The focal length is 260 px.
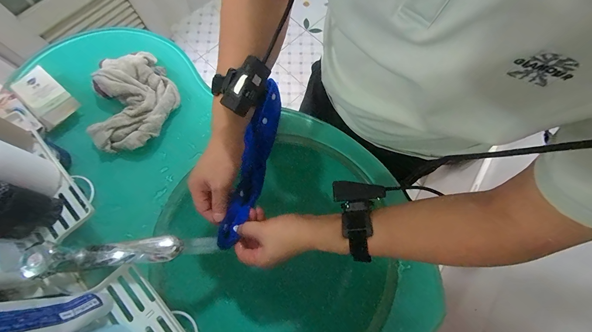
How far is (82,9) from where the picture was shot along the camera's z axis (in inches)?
46.09

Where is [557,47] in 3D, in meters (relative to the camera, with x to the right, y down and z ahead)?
(0.149, -0.068, 0.146)

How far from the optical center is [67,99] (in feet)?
1.541

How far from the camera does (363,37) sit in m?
0.255

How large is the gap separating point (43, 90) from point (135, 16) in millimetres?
1214

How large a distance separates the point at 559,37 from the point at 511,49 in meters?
0.022

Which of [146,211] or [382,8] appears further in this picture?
[146,211]

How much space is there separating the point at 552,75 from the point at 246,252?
370 millimetres

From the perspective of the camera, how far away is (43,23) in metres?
1.099

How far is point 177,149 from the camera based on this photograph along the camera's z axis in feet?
1.587

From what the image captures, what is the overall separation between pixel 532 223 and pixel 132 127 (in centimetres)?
57.4

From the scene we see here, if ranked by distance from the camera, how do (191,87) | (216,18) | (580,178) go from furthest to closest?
(216,18), (191,87), (580,178)

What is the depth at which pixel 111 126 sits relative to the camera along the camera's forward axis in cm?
44.8

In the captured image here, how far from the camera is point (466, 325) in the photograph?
21.03 inches

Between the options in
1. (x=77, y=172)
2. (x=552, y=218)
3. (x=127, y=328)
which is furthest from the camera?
(x=77, y=172)

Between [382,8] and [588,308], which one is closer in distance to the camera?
[382,8]

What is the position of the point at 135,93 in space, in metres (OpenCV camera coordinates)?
(-0.294, -0.134, 0.468)

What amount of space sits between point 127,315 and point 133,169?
0.255m

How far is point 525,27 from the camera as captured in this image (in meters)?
0.151

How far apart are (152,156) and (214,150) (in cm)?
20.2

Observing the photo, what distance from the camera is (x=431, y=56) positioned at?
0.207 metres

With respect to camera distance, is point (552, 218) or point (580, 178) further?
point (552, 218)

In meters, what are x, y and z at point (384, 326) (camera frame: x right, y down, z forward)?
(0.140, 0.255, 0.404)
